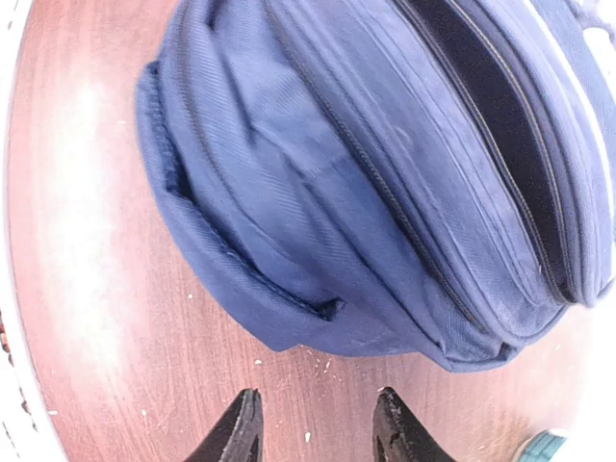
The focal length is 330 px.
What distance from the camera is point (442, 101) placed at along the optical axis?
8.1 cm

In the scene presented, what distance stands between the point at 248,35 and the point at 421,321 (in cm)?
11.2

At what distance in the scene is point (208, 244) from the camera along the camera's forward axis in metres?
0.120

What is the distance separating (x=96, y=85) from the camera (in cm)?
16.2

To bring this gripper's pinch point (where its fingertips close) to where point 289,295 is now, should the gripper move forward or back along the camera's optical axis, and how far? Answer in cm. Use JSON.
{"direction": "forward", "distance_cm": 3.9}

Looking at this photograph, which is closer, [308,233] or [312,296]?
[308,233]

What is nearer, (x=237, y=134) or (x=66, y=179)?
(x=237, y=134)

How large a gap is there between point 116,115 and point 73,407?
0.631 feet

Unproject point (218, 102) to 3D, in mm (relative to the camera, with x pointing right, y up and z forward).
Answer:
(-29, 39, 93)

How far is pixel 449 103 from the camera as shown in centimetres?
8.2

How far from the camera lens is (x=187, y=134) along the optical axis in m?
0.106

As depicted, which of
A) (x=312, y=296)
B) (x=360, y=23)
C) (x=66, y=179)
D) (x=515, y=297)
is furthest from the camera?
(x=66, y=179)

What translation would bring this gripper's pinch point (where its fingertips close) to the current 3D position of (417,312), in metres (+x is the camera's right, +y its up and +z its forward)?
(0.033, 0.027, 0.012)

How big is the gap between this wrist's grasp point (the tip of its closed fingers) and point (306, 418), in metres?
0.144

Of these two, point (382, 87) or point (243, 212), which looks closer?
point (382, 87)

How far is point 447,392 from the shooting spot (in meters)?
0.258

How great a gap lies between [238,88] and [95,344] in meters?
0.173

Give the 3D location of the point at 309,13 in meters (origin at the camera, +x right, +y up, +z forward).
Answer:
(-0.001, 0.063, 0.081)

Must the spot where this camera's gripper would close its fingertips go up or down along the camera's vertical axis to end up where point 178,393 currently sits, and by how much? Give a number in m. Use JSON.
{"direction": "down", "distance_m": 0.051}

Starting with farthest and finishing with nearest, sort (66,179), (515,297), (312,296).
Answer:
(66,179) > (312,296) > (515,297)

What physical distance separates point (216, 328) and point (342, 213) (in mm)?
133

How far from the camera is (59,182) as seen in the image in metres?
0.155

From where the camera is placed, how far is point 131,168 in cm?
17.2

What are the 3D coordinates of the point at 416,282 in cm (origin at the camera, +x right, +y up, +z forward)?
(3.3, -1.7, 10.1)

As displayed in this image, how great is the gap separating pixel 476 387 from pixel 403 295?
25.9 centimetres

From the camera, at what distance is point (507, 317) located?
10.0 cm

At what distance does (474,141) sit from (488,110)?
11 millimetres
